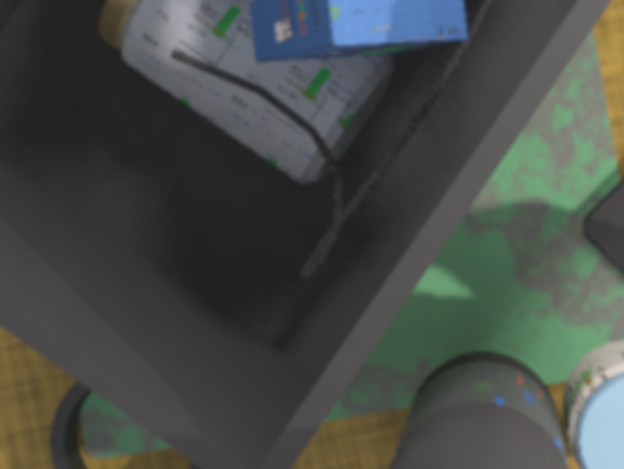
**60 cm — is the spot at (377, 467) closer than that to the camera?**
nope

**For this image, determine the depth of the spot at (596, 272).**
The distance from the camera to the spot at (596, 272) is 76.9 cm.

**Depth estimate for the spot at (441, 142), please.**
From where the picture was taken, the spot at (441, 142) is about 77.4 cm away.

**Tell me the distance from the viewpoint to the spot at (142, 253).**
The spot at (142, 253) appears at a camera distance of 80.3 cm.

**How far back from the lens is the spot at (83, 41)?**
In this image, the depth of the spot at (83, 41) is roughly 80.0 cm.

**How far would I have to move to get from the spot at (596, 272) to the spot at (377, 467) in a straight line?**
Measured in 3D, the distance from the spot at (596, 272) to the spot at (377, 467) is 17.3 cm.

